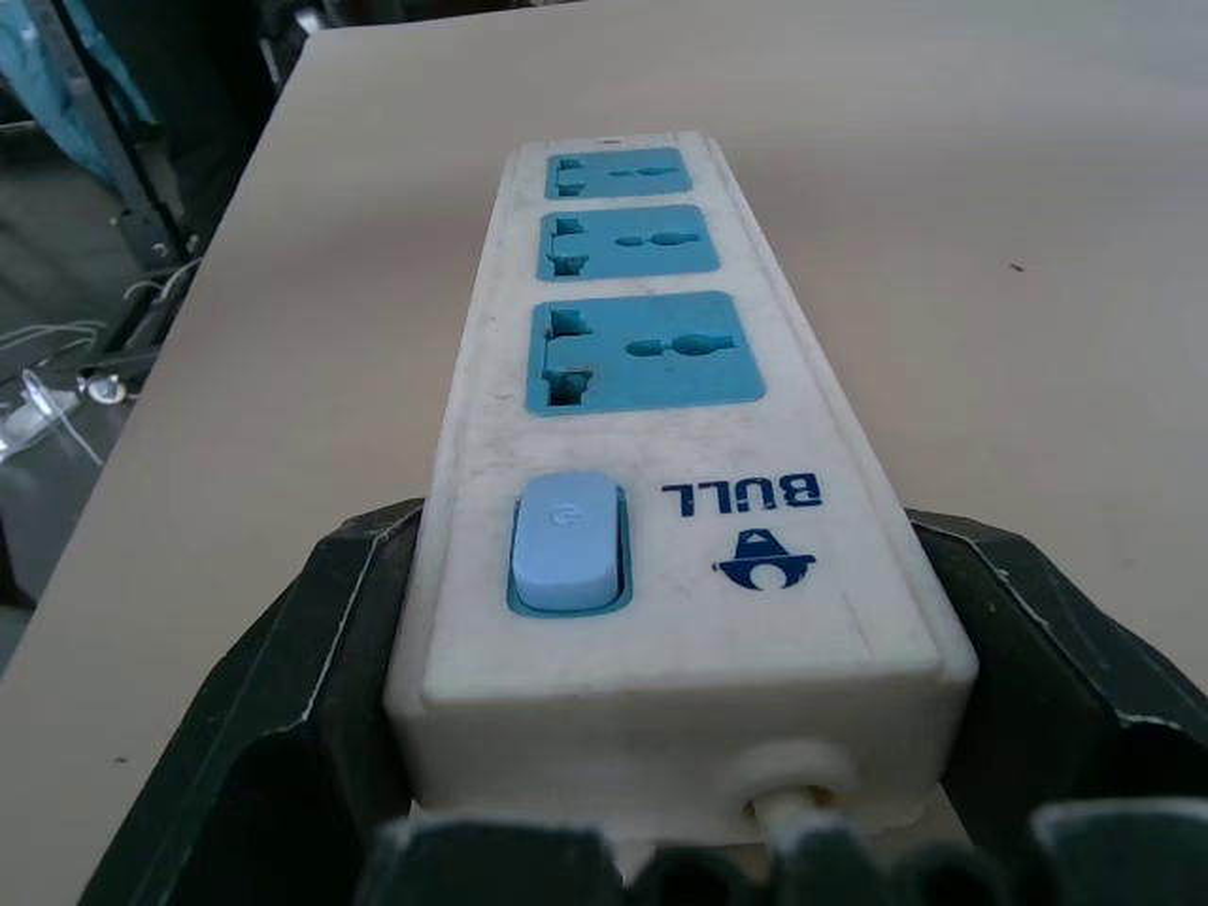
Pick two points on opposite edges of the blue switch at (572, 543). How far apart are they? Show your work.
Real size ≈ 1.1 cm
Endpoints: (514, 543), (621, 543)
Apparent size = 621 - 514 = 107 px
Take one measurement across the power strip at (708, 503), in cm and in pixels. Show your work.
Real size ≈ 5.7 cm
Endpoints: (441, 445), (920, 549)
Apparent size = sqrt((920 - 441)^2 + (549 - 445)^2) = 490 px
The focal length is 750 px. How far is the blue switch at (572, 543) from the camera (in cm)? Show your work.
Distance = focal length * real size / apparent size = 750 * 1.1 / 107 = 7.7 cm
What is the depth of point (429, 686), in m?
0.067
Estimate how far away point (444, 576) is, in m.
0.077
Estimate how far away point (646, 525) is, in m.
0.081
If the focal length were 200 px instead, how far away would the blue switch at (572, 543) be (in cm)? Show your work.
Distance = focal length * real size / apparent size = 200 * 1.1 / 107 = 2.1 cm
